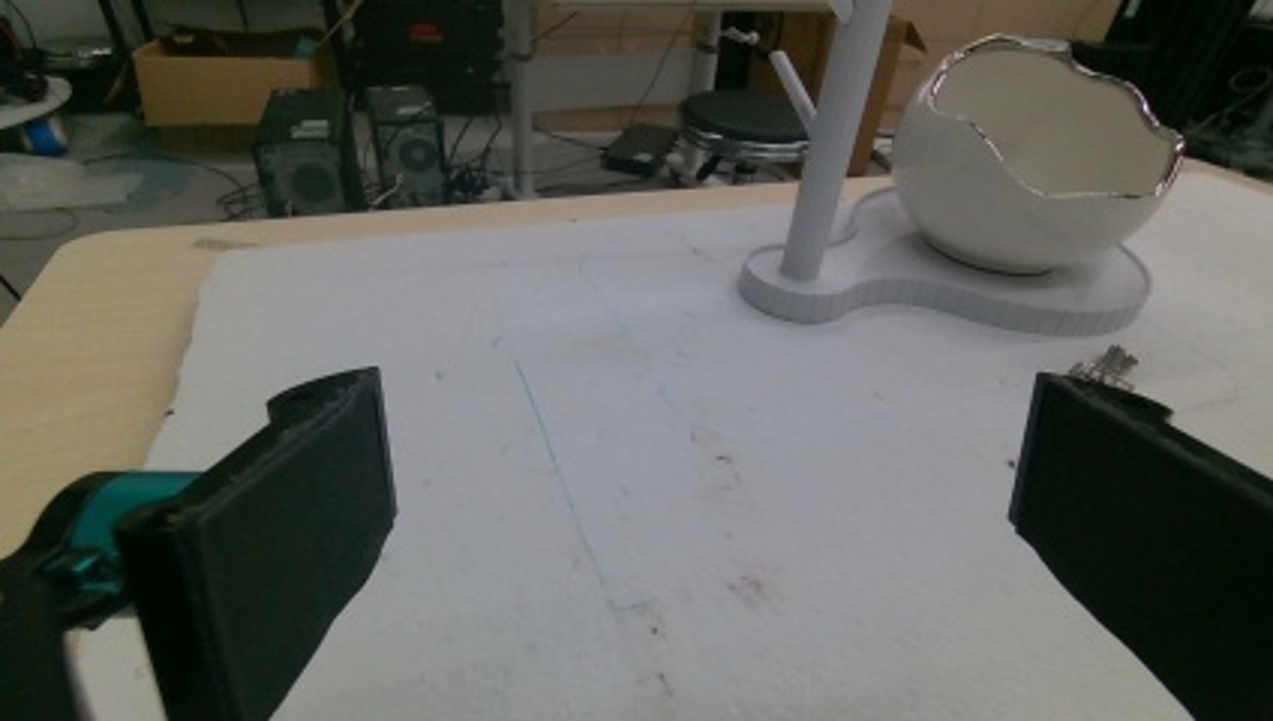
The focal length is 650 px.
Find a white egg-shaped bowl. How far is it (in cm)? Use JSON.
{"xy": [1037, 154], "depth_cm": 38.8}
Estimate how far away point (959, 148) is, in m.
0.320
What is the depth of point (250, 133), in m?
2.140
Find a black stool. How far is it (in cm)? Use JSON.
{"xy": [740, 124], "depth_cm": 126.1}
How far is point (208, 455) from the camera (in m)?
0.224
